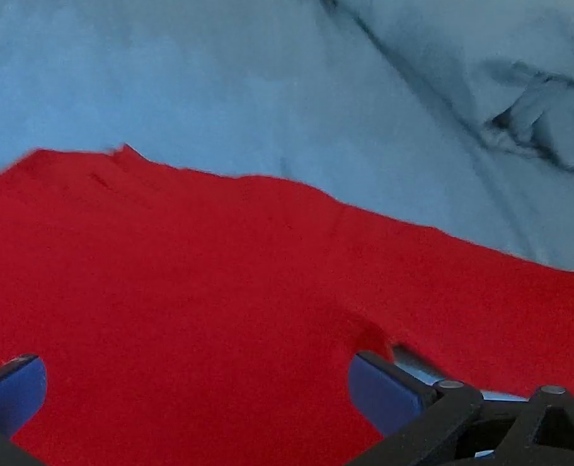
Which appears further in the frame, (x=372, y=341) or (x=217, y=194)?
(x=217, y=194)

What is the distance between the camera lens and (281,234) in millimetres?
383

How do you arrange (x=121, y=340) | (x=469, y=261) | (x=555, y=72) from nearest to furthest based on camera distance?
1. (x=121, y=340)
2. (x=469, y=261)
3. (x=555, y=72)

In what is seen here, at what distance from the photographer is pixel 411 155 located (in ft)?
1.601

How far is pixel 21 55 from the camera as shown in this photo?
0.546m

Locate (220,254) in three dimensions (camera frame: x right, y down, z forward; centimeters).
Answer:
(-5.1, 1.7, 35.9)

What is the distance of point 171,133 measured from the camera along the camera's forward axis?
1.515ft

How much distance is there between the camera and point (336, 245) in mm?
385

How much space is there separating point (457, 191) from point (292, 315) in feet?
0.783

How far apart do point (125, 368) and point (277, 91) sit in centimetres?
37.1

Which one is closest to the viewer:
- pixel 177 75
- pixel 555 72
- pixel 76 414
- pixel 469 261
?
pixel 76 414

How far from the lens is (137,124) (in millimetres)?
467

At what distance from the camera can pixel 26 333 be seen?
285 millimetres

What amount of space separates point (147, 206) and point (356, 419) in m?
0.237

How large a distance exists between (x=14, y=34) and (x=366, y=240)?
23.93 inches

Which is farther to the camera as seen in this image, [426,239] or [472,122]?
[472,122]

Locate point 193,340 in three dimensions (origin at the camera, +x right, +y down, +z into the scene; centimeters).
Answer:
(-6.2, 7.3, 30.7)

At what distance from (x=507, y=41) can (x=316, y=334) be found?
0.394 meters

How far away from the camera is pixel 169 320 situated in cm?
31.4

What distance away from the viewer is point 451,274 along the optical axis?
384mm

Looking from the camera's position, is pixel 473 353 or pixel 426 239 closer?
pixel 473 353

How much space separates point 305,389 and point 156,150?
0.891 feet

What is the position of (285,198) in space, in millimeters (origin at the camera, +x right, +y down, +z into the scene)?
(-1, -31, 413)
